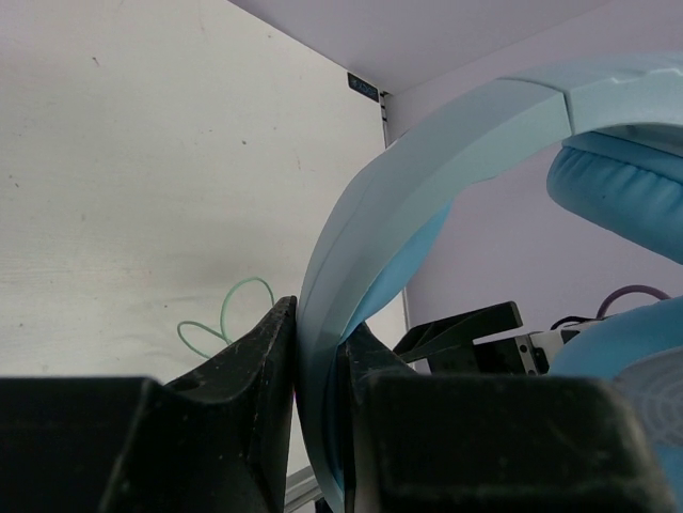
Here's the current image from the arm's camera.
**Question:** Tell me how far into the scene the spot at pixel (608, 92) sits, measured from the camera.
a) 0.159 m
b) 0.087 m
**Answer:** b

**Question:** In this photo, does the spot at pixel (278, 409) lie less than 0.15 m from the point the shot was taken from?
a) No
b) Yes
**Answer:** b

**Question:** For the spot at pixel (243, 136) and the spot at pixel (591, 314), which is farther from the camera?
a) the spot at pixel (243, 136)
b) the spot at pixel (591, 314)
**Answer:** b

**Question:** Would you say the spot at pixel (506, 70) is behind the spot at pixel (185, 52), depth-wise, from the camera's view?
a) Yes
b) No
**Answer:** a

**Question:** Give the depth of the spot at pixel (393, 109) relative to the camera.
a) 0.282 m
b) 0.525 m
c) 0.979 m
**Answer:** c

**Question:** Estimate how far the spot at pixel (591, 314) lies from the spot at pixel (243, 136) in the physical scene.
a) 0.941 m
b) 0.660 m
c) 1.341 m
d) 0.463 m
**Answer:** b

